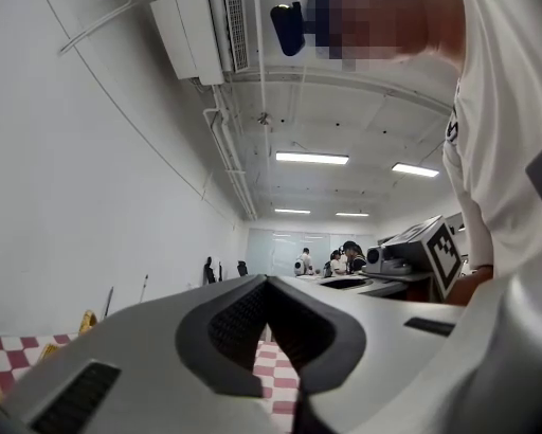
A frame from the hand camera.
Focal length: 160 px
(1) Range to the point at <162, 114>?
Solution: Estimated at 121.2 centimetres.
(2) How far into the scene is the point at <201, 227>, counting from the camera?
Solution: Roughly 245.1 centimetres from the viewpoint.
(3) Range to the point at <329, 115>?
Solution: 218.2 centimetres from the camera.
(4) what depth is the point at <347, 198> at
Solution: Roughly 482.3 centimetres.
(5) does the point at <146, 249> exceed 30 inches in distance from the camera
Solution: yes
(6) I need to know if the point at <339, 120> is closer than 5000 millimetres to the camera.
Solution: yes
